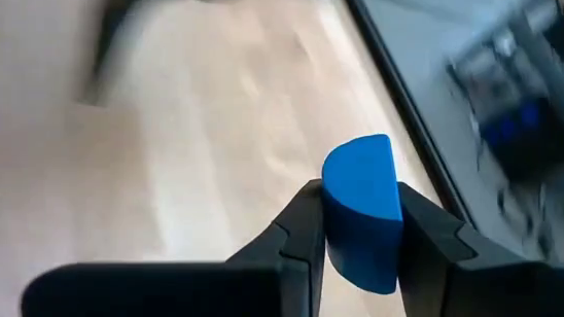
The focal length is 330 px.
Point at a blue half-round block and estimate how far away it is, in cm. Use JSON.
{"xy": [361, 211], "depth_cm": 8.0}
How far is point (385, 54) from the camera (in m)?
0.457
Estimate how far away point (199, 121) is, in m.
0.275
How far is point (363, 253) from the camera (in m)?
0.085
